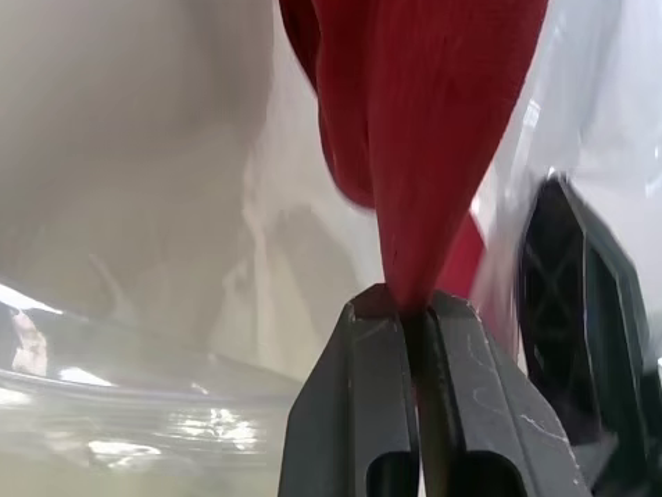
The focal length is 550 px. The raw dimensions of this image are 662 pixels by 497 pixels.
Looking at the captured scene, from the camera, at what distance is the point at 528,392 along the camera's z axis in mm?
68

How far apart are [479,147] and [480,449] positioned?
3.8 cm

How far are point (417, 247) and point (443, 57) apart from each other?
0.086 ft

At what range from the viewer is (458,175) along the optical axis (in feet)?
0.239

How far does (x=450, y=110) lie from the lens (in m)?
0.071

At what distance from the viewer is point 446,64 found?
2.77 inches

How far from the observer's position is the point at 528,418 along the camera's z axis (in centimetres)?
6.4

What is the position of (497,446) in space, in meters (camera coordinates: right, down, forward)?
(0.019, 0.022, 0.060)

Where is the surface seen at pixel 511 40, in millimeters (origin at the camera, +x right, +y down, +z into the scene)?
(22, -25, 66)

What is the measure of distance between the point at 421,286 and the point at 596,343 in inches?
3.19

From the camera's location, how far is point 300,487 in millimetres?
59

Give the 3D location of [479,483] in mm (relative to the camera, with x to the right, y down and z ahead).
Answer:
(17, 27, 61)

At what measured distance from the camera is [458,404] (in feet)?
0.212

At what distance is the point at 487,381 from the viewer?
0.224ft

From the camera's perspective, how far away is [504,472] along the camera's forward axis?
0.059 metres

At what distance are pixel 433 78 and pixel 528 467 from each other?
49mm

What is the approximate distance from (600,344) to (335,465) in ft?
0.344
